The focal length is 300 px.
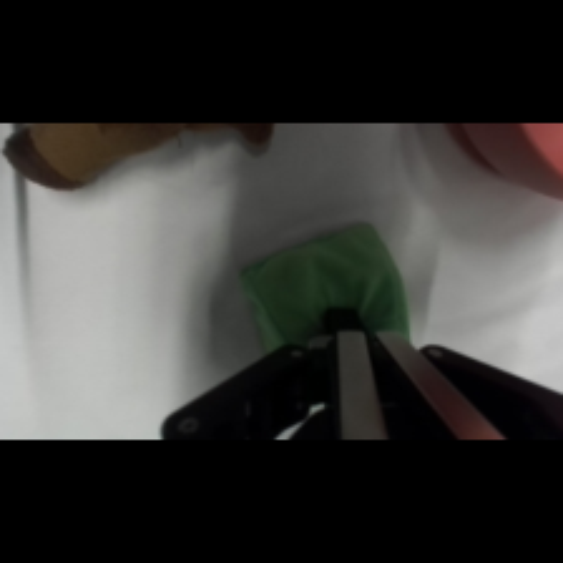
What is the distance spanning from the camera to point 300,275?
155mm

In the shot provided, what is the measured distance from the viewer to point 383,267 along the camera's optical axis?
0.530ft

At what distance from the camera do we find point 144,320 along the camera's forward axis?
0.172 metres

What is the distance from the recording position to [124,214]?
0.520 feet

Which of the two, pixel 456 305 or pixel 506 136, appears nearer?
pixel 506 136

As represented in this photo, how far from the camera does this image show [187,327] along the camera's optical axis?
6.96 inches

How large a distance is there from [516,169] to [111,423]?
0.258 m

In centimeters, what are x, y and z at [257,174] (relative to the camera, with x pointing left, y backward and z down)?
(1.3, -16.3, -6.0)

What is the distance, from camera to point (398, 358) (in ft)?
0.324

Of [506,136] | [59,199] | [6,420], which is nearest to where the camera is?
[506,136]

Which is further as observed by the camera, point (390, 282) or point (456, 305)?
point (456, 305)

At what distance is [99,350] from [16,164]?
0.099 metres

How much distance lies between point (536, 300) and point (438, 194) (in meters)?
0.105

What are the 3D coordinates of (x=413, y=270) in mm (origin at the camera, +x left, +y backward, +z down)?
(-81, -187, -9)

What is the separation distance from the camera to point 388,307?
6.34 inches

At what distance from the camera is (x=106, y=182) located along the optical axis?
0.154 meters

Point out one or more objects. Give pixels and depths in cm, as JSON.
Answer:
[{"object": "brown toy", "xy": [89, 149], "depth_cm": 12.5}, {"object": "green triangle", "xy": [327, 285], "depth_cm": 15.6}]

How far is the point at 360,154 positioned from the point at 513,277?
131mm
